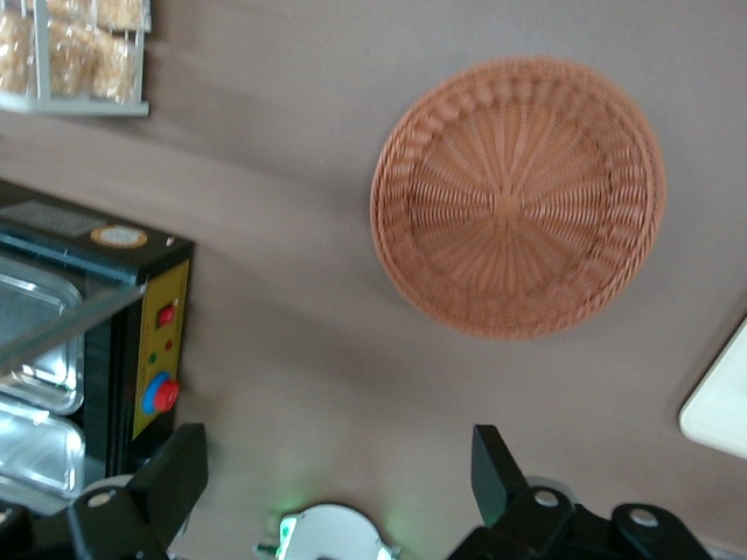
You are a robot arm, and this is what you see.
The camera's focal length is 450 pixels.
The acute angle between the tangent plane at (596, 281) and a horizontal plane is 58°.
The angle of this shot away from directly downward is 22°.
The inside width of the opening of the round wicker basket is 27.3 centimeters.
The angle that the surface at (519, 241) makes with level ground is 1°.
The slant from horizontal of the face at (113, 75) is 11°.
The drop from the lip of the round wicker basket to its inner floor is 4.6 centimeters.
